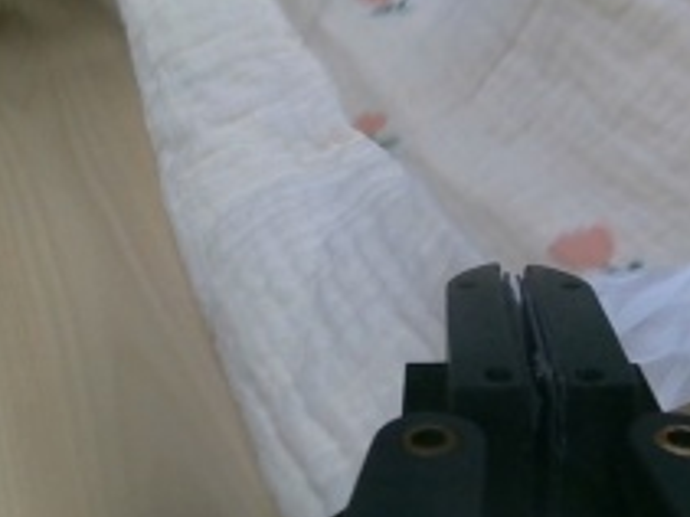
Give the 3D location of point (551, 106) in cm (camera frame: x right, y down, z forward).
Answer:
(6.5, -4.8, 21.9)

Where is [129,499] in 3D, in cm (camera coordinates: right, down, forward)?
(-5.1, 5.8, 17.9)

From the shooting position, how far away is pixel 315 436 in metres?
0.158

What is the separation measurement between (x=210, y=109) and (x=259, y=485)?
0.412 ft

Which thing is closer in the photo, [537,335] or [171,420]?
[537,335]

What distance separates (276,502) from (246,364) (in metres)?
0.036

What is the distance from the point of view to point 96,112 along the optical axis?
28.9 cm

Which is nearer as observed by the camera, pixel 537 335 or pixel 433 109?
pixel 537 335

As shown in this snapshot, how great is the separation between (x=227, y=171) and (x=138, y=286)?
43 mm

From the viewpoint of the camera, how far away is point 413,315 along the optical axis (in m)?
0.164

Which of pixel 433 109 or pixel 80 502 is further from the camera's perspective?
pixel 433 109

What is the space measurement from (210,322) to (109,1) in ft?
0.676

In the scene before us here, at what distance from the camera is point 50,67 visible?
0.321 metres

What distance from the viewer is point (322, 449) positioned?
0.153 m

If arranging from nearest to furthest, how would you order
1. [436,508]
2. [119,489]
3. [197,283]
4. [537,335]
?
1. [436,508]
2. [537,335]
3. [119,489]
4. [197,283]

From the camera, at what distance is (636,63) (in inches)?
8.38

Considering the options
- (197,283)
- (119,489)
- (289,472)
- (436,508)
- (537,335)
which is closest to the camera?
(436,508)

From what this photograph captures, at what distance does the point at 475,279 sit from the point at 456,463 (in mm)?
44

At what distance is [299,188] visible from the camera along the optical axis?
8.31 inches

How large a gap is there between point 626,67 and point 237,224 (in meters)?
0.128

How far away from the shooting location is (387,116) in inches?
9.45

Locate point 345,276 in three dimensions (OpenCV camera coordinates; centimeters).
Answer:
(0.1, 0.5, 18.3)

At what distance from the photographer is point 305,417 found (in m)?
0.164
